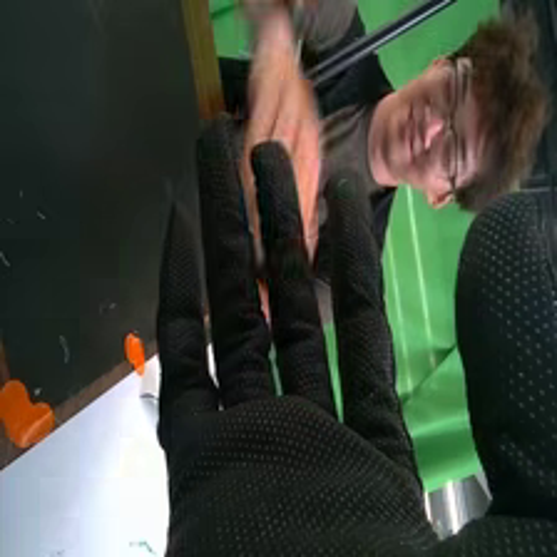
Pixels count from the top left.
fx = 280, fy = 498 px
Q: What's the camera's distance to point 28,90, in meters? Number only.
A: 0.167
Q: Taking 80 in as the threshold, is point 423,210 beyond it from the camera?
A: no
